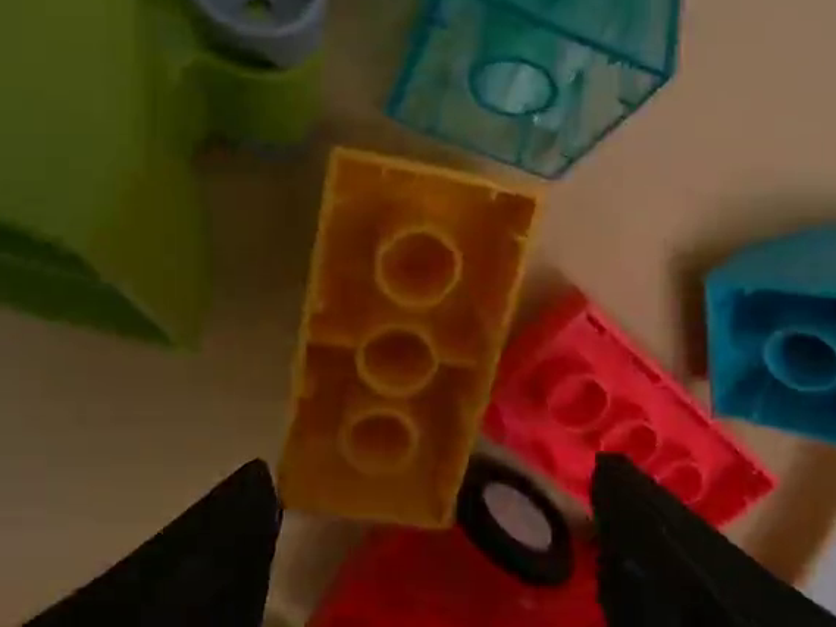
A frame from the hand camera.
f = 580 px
**Question:** If you trim the photo inward from its right edge, which gets cut off first, the red brick near (613,423) or the yellow-orange brick near (400,348)?
**Answer:** the red brick

**Question:** To push the red brick near (613,423) off the farther of the photo's left and right edges, which side of it do I poke, left or right?
**Answer:** right

